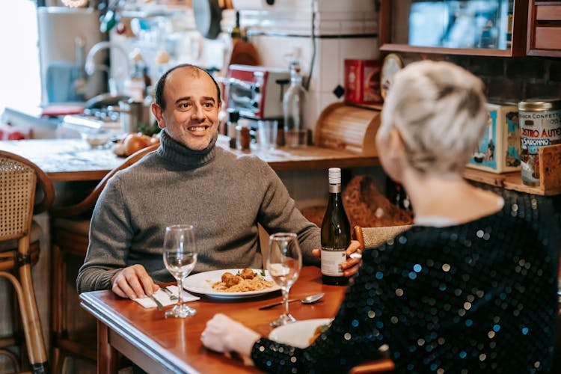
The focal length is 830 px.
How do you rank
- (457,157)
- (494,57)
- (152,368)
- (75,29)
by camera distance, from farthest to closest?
(75,29), (494,57), (152,368), (457,157)

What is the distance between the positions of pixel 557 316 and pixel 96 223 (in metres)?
1.33

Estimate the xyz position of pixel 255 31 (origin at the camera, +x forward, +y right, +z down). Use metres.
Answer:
(4.61, -0.14, -0.87)

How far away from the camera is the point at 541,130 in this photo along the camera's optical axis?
2.76m

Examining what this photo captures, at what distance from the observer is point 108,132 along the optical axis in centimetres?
441

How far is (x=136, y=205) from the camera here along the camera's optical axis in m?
2.38

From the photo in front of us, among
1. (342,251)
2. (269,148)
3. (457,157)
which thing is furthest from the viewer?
(269,148)

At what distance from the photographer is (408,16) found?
3.64 metres

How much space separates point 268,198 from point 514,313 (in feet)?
4.01

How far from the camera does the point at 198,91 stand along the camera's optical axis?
2.45 meters

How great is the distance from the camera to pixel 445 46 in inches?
127

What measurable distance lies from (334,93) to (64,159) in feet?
4.34

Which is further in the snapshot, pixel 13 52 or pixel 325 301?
pixel 13 52

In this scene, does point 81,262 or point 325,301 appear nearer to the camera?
point 325,301

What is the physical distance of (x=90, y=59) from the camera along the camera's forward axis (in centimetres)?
687

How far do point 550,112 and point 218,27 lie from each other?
2.63 meters

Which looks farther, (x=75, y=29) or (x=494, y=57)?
(x=75, y=29)

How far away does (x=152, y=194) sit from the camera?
241 cm

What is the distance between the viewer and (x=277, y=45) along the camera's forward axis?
173 inches

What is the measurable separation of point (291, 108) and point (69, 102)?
3.87 meters

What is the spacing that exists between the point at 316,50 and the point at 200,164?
1695mm

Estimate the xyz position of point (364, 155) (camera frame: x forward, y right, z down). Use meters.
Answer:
(3.68, 0.37, -0.14)

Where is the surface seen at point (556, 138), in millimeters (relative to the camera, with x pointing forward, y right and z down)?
(2764, 920, -163)
